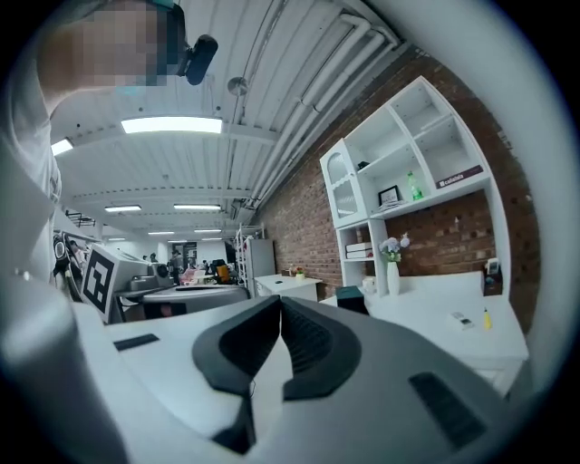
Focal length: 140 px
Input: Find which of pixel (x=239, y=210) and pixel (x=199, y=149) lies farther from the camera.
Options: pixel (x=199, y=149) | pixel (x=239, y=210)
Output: pixel (x=239, y=210)
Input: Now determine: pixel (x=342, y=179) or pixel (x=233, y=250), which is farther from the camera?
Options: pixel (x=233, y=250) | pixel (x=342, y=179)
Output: pixel (x=233, y=250)
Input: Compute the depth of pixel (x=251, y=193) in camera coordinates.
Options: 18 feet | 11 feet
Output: 11 feet
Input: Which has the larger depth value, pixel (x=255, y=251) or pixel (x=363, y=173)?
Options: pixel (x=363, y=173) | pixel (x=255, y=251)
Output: pixel (x=255, y=251)
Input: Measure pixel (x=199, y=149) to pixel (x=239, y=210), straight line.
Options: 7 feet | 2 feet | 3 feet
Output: 7 feet
